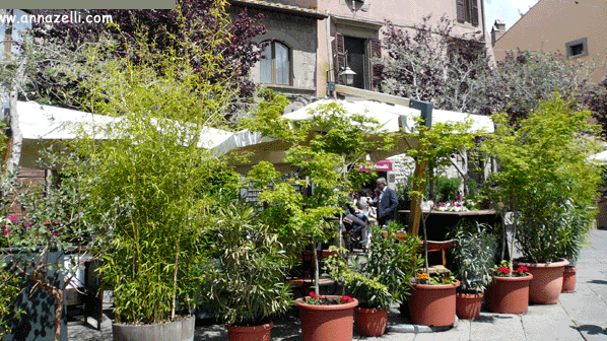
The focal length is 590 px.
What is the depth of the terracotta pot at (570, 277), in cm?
808.6
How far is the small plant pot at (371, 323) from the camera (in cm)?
592.2
